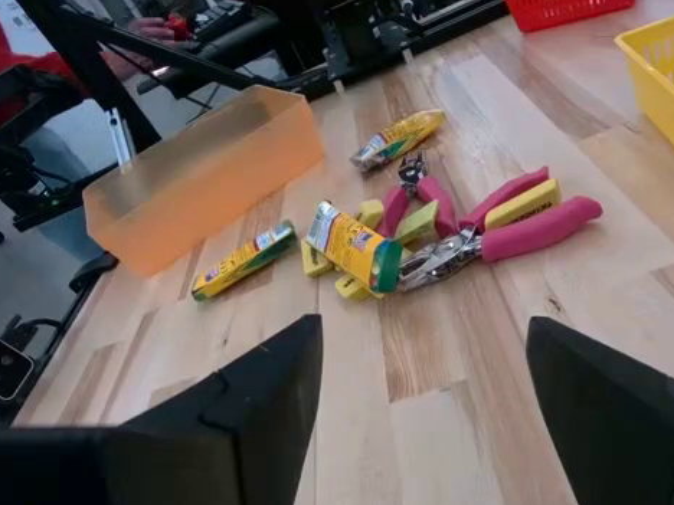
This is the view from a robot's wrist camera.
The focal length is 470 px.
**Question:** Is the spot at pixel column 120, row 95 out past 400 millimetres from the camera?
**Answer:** Yes

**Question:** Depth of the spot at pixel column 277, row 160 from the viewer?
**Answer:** It's about 510 millimetres away.

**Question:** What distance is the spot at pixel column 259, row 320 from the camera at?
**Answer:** The spot at pixel column 259, row 320 sits about 351 millimetres away.

